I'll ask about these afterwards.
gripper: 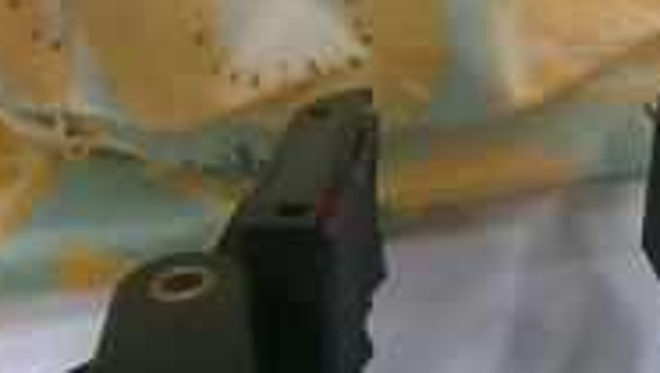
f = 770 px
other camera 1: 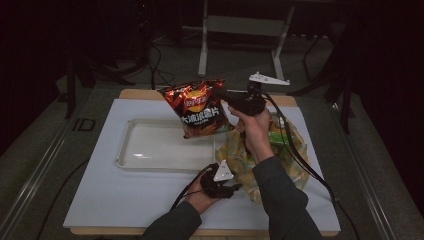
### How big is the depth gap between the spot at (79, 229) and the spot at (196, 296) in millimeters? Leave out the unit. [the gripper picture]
47

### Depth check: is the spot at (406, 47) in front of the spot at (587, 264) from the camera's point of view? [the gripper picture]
Yes

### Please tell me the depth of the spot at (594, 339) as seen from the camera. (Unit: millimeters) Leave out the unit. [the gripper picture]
120

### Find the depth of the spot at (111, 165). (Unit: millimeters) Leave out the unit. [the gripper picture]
124

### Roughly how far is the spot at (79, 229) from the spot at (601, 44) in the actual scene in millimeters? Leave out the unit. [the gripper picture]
77

